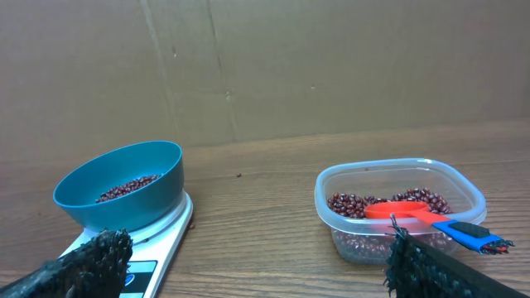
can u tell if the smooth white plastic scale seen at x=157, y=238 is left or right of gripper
left
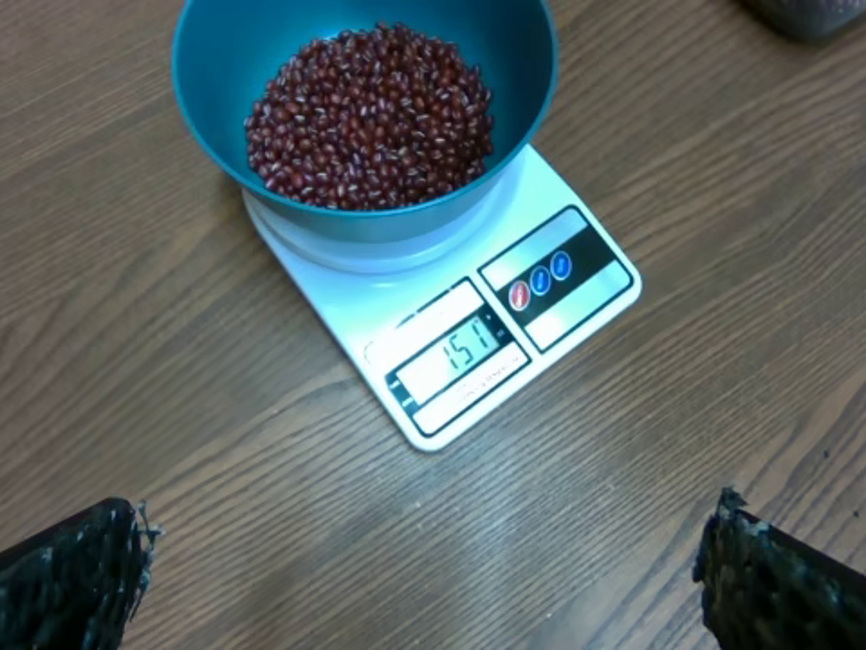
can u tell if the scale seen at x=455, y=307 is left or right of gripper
right
